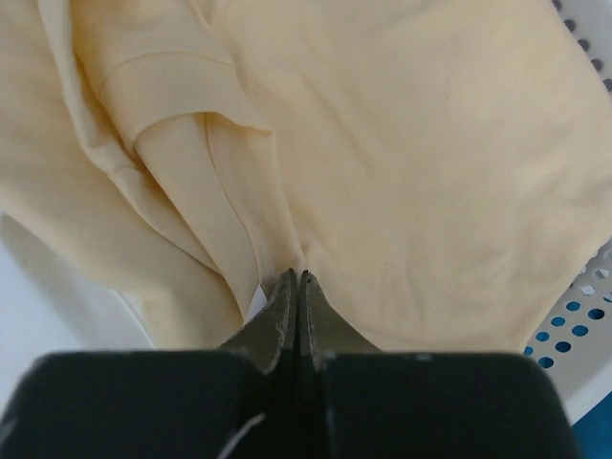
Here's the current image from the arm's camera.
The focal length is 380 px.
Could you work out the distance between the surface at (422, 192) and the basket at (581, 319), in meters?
roughly 0.105 meters
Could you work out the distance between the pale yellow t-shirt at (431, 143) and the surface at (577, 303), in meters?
roughly 0.116 meters
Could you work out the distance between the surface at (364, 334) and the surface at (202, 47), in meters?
roughly 0.139 meters
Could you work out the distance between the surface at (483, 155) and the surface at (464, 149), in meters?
roughly 0.010 meters
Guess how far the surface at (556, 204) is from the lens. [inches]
roughly 7.0 inches
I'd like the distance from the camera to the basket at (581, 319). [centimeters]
roughly 18.4 centimeters
